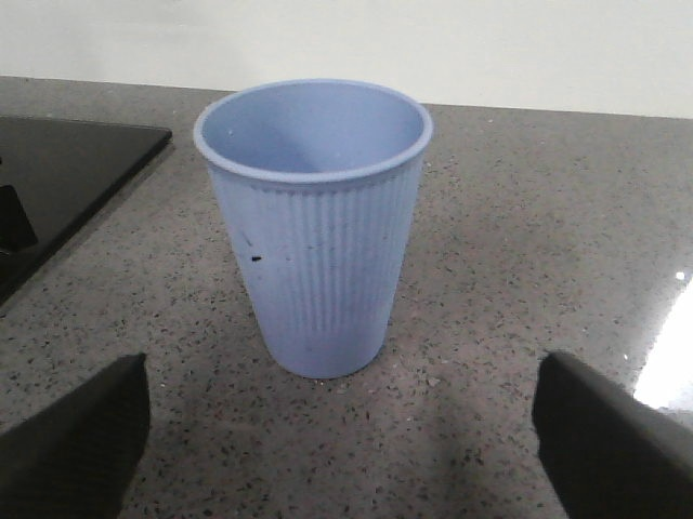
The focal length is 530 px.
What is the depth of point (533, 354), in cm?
24.1
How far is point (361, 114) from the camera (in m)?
0.217
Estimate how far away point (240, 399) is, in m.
0.222
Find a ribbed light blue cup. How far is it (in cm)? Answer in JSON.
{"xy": [314, 159], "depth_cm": 23.1}
